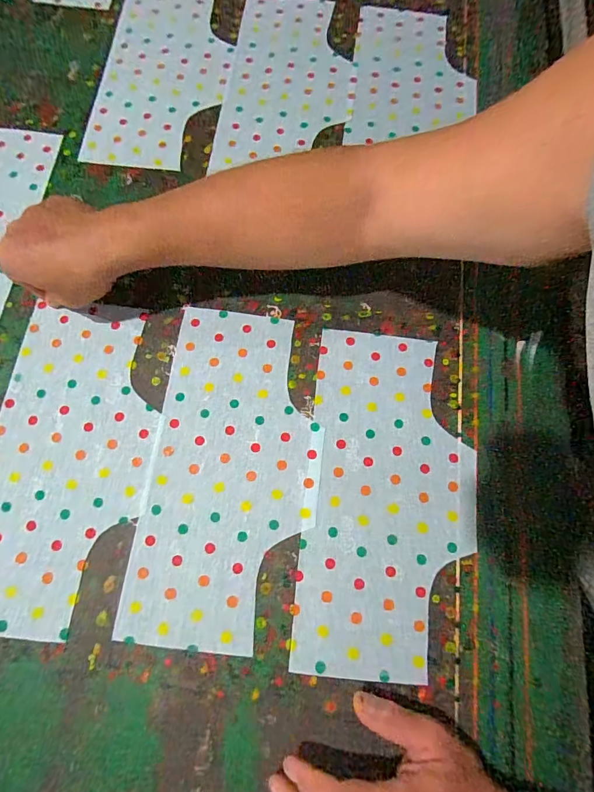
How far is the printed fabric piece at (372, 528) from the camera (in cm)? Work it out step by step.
Edges: (409, 338), (374, 682)
Actual size ≈ 33.7 cm
Size in the image = √((409 - 374)² + (682 - 338)²) = 346 px
Focal length ≈ 400 px
Distance = focal length × actual size / size in the image = 400 × 33.7 / 346 = 39.0 cm
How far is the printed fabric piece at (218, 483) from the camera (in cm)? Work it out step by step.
Edges: (270, 317), (196, 651)
Actual size ≈ 33.6 cm
Size in the image = √((270 - 196)² + (651 - 317)²) = 342 px
Distance = focal length × actual size / size in the image = 400 × 33.6 / 342 = 39.3 cm
